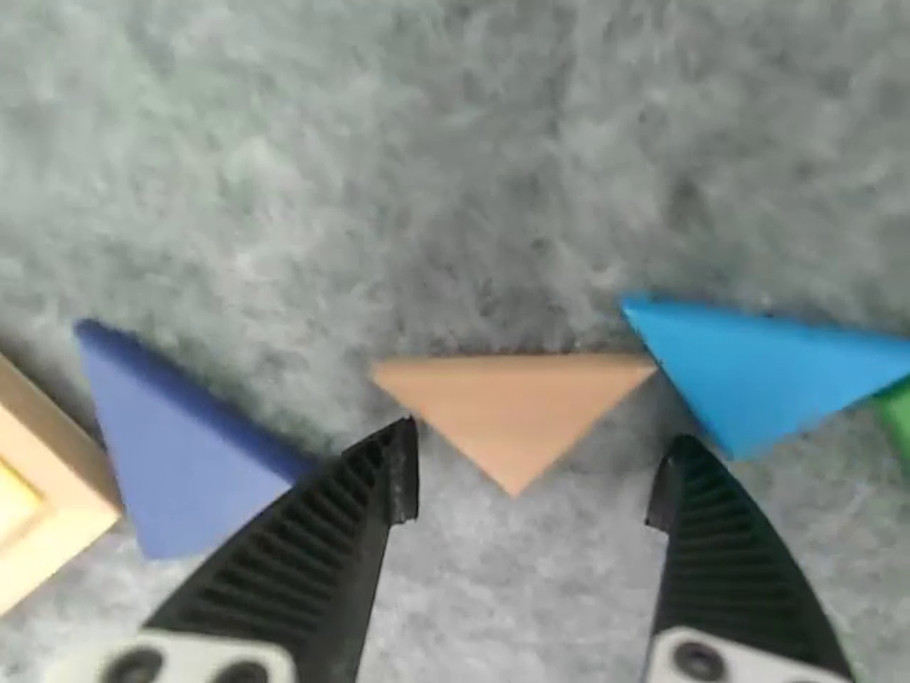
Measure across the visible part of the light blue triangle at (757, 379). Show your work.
Actual size ≈ 2.4 cm
Opposite edges: (744, 458), (769, 317)
Size in pixels = √((769 - 744)² + (458 - 317)²) = 143 px
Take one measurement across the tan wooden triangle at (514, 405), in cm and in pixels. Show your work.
Actual size ≈ 2.6 cm
Opposite edges: (513, 354), (516, 495)
Size in pixels = √((516 - 513)² + (495 - 354)²) = 141 px
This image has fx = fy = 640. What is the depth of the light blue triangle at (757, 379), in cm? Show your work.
Depth = focal length · actual size / size in pixels = 640 · 2.4 / 143 = 10.7 cm
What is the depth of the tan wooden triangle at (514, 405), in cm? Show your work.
Depth = focal length · actual size / size in pixels = 640 · 2.6 / 141 = 11.8 cm
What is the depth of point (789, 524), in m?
0.122
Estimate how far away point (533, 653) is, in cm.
14.2
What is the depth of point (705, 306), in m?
0.109
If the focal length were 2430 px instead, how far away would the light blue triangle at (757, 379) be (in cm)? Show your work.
Depth = focal length · actual size / size in pixels = 2430 · 2.4 / 143 = 40.8 cm
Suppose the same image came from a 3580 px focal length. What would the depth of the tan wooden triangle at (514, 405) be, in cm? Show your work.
Depth = focal length · actual size / size in pixels = 3580 · 2.6 / 141 = 66.0 cm
